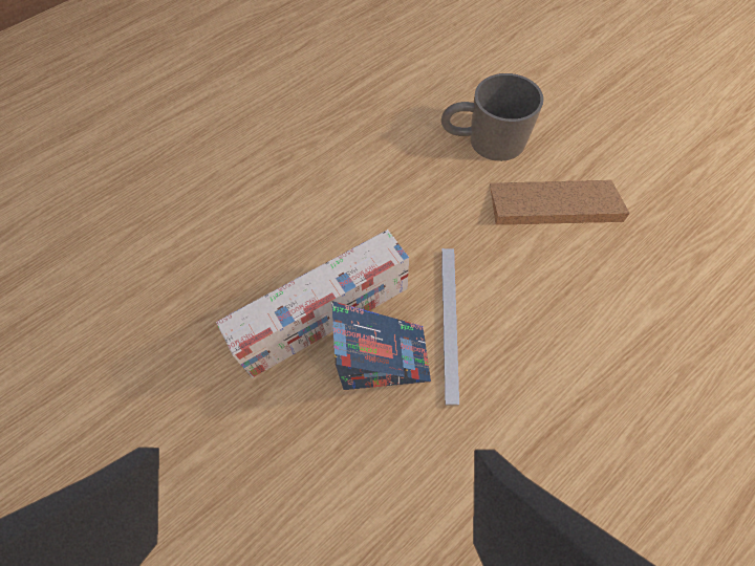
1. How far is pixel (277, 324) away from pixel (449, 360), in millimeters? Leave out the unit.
155
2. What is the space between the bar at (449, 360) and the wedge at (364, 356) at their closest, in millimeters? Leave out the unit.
12
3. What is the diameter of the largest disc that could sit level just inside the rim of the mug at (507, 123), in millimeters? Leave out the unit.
64
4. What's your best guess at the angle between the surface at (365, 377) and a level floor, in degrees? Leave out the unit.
90
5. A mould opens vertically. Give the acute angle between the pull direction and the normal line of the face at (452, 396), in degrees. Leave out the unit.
0
